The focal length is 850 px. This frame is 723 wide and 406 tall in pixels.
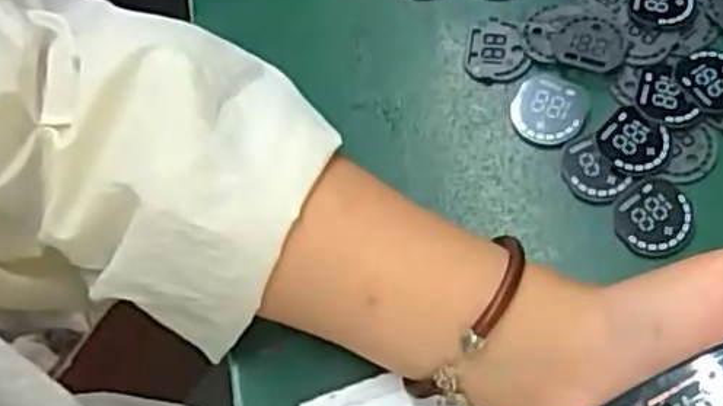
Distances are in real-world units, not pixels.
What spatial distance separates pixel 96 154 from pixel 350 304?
0.094 meters

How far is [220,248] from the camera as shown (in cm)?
29.4

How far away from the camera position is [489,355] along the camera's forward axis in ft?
0.886

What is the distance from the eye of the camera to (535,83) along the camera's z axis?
35.0cm

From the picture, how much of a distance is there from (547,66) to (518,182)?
54 millimetres

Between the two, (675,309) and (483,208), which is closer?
(675,309)

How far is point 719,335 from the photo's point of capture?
0.818 ft

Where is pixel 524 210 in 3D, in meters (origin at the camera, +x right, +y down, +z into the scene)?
(0.065, 0.003, 0.335)

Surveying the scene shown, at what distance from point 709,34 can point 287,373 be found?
8.64 inches

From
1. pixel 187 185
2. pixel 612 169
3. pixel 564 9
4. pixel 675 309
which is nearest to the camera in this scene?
pixel 675 309

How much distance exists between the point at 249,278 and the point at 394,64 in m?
0.122

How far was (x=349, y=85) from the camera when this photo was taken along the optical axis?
0.371m

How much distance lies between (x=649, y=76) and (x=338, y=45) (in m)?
0.135

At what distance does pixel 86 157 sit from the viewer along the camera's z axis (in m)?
0.303

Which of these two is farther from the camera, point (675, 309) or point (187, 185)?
point (187, 185)

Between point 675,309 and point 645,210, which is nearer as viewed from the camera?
point 675,309

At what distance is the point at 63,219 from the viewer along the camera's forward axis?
12.20 inches

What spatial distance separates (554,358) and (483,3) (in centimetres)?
17.9

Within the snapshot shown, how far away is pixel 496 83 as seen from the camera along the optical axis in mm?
359

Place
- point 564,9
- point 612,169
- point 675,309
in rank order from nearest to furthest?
1. point 675,309
2. point 612,169
3. point 564,9

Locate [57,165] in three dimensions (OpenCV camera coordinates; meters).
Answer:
(-0.095, -0.013, 0.308)

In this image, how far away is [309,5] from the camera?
39.1cm

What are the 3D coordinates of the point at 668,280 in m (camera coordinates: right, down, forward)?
(0.095, 0.025, 0.254)
